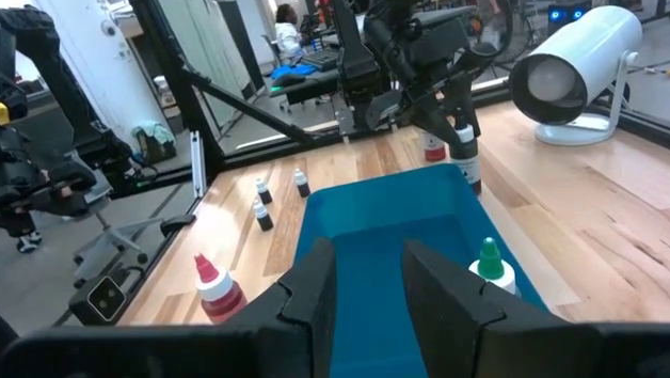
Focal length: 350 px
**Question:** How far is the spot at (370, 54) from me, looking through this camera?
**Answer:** Roughly 690 mm.

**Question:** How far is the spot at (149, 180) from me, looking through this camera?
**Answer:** Roughly 845 mm.

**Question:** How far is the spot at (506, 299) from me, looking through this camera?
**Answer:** Roughly 66 mm.

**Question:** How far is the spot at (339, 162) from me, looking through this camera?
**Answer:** Roughly 688 mm.

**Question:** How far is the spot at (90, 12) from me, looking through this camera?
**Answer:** Roughly 3475 mm.

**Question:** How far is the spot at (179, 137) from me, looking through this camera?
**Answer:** Roughly 4411 mm.

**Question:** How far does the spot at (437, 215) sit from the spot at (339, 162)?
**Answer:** Best guess: 285 mm.

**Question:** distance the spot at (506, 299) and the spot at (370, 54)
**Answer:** Best guess: 688 mm.

